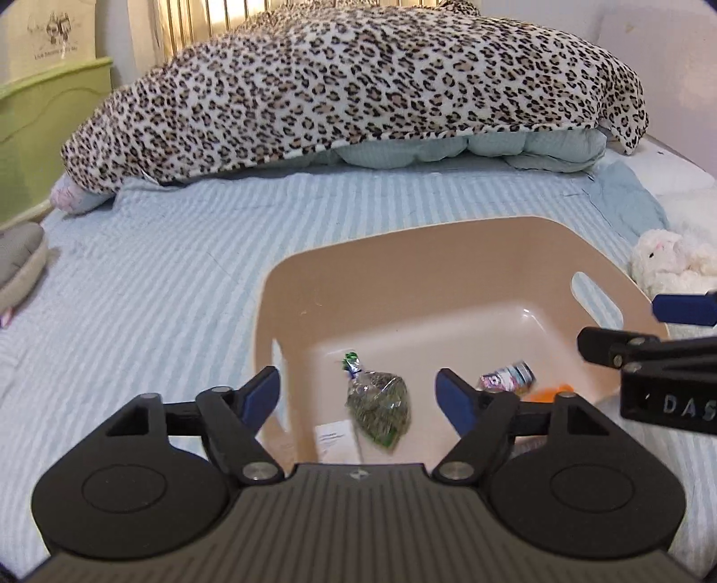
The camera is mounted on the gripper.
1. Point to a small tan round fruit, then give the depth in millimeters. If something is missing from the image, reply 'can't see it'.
can't see it
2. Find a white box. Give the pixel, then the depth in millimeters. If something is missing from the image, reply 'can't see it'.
x=337, y=441, 260 mm
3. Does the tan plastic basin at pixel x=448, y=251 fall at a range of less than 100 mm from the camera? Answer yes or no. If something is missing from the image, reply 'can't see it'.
no
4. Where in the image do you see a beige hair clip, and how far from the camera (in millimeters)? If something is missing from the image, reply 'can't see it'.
can't see it
